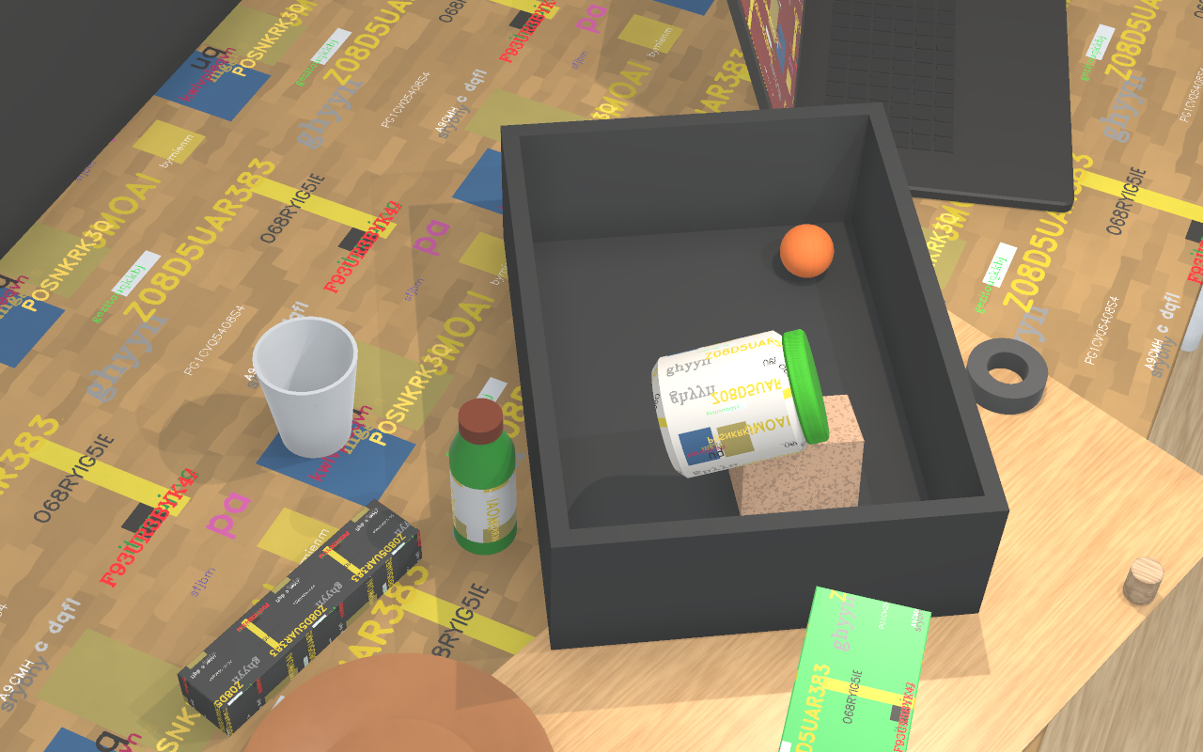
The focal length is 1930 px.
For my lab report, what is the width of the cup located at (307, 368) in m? 0.07 m
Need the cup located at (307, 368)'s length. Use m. 0.10 m
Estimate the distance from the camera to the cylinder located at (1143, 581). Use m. 1.34 m
